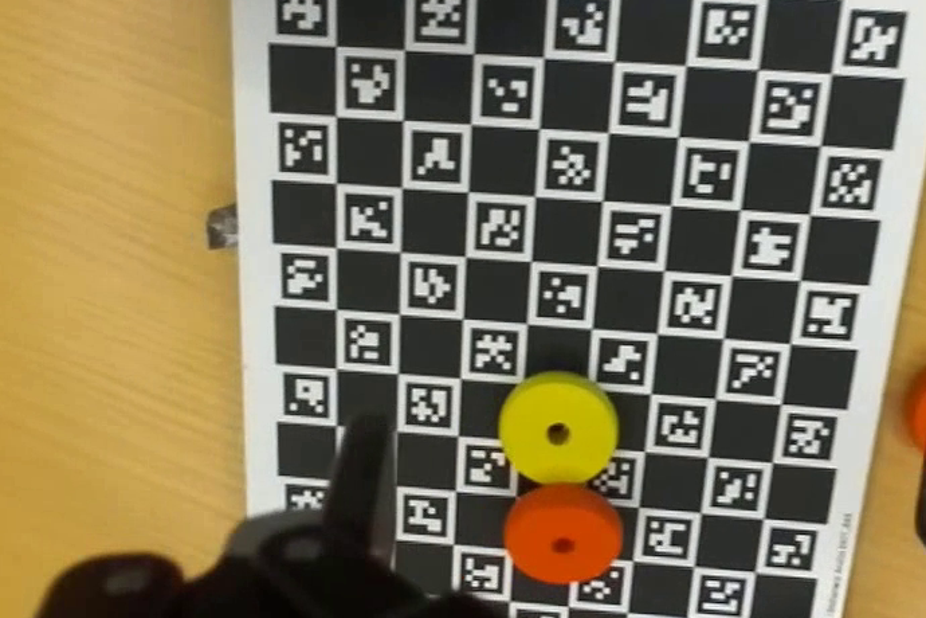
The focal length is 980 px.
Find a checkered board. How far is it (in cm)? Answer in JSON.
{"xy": [583, 144], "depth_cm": 28.4}
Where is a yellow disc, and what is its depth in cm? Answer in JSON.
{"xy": [558, 413], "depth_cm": 30.0}
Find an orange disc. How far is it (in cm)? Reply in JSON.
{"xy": [564, 524], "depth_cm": 30.4}
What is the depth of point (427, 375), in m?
0.310
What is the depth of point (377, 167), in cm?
29.2
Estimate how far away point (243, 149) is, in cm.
29.4
